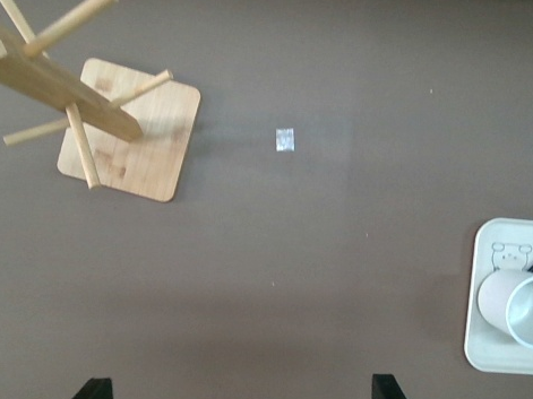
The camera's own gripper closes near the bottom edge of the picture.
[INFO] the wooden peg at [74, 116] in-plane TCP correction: 0.16 m left; 0.13 m up
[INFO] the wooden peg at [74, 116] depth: 0.37 m
